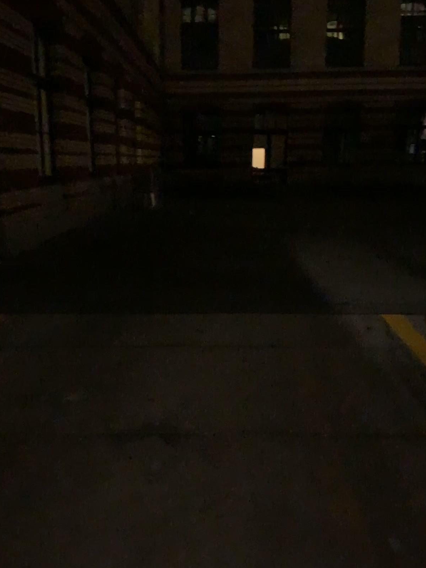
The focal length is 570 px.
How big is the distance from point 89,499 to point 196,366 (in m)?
1.41

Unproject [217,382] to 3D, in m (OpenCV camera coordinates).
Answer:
(0.03, 0.59, 3.43)

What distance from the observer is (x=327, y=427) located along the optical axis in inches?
115

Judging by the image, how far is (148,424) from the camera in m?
2.93

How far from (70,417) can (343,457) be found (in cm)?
140

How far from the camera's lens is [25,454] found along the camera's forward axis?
267 centimetres

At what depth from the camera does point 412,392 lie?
10.8ft

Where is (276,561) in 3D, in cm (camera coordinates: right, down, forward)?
(22, 98, 204)

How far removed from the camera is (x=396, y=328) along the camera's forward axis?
4.25m

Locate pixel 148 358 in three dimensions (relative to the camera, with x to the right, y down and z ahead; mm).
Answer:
(-430, 492, 3765)

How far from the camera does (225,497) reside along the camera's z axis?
7.79 feet

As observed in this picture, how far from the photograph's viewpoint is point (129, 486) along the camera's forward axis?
243cm

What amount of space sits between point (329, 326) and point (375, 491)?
2.04 meters

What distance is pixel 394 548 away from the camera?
2119 millimetres

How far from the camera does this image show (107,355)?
381 cm
